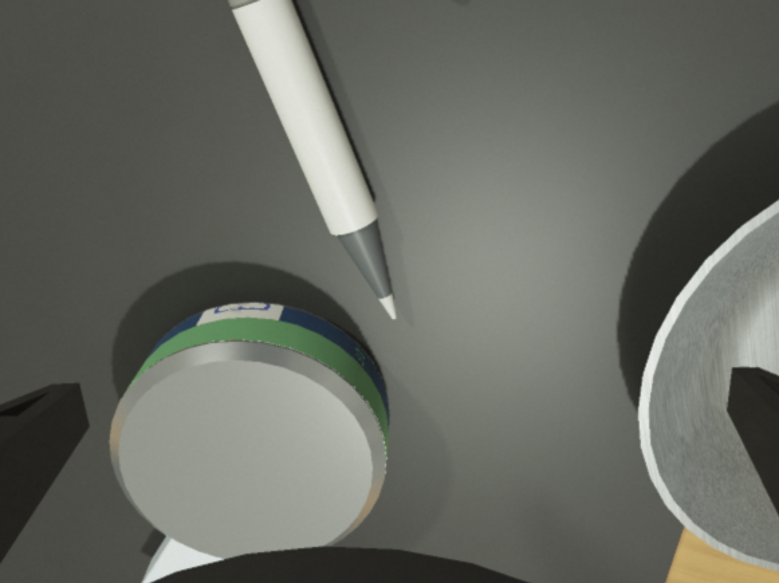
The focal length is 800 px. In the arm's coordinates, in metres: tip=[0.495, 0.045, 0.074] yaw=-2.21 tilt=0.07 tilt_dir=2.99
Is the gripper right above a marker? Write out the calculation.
Marker: at (315, 133)
Where the gripper would land: (417, 175)
Offset right in the picture ≈ -0.028 m
Offset up in the picture ≈ 0.017 m
Picture right, in the arm's axes = (cos(yaw), sin(yaw)) = (cos(-2.21), sin(-2.21)) = (-0.597, -0.803)
Picture up, in the arm's axes = (-sin(yaw), cos(yaw)) = (0.803, -0.597)
Move = offset right × picture right + offset up × picture up = -0.028 × (-0.597, -0.803) + 0.017 × (0.803, -0.597) = (0.030, 0.012) m
Target = tip + move = (0.495, 0.045) + (0.030, 0.012) = (0.525, 0.057) m
Distance to move = √(0.030² + 0.012²) = 0.032 m
Lined up (within 0.02 m)? 0.032 ≥ 0.02, so no
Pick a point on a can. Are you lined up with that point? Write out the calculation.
Can: at (252, 432)
Where the gripper would land: (417, 175)
Offset right in the picture ≈ -0.053 m
Offset up in the picture ≈ -0.068 m
Picture right, in the arm's axes = (cos(yaw), sin(yaw)) = (cos(-2.21), sin(-2.21)) = (-0.597, -0.803)
Picture up, in the arm's axes = (-sin(yaw), cos(yaw)) = (0.803, -0.597)
Move = offset right × picture right + offset up × picture up = -0.053 × (-0.597, -0.803) + (-0.068) × (0.803, -0.597) = (-0.023, 0.083) m
Target = tip + move = (0.495, 0.045) + (-0.023, 0.083) = (0.472, 0.128) m
Distance to move = √((-0.023)² + 0.083²) = 0.086 m
Lined up (within 0.02 m)? 0.086 ≥ 0.02, so no
